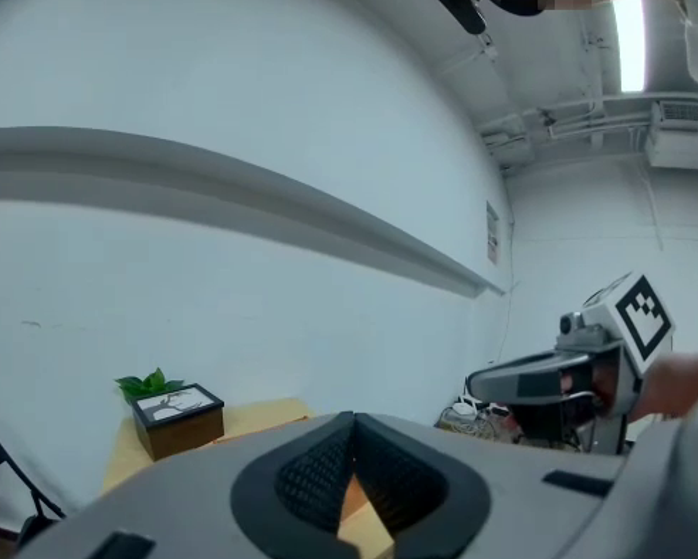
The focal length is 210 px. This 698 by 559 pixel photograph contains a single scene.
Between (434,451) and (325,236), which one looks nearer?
(434,451)

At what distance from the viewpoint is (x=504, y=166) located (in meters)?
2.512

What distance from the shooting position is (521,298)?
2.223 m

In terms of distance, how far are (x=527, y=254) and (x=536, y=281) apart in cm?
38.3

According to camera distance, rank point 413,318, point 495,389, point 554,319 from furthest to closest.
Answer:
point 554,319, point 413,318, point 495,389

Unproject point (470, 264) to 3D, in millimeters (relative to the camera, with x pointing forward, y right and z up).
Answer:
(1512, 923, 132)

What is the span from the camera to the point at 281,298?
0.783 metres

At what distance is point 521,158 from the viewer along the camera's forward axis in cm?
225.3

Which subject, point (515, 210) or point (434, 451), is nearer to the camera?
point (434, 451)

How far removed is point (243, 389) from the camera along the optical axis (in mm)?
660

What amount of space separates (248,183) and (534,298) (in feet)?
9.818

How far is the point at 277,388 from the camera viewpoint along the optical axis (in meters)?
0.739

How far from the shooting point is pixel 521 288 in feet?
7.394

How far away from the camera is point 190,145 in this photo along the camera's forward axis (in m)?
0.467

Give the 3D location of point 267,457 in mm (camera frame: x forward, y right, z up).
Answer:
(57, -29, -61)

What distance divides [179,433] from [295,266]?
65.7cm

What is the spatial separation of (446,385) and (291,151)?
188.7 centimetres

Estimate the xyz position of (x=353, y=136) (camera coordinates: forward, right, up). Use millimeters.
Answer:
(836, 18, 604)

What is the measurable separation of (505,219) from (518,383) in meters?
3.102

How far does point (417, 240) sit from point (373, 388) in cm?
82.2

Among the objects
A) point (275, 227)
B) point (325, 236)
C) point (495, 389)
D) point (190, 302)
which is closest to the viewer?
point (495, 389)

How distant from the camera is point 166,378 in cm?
51.4
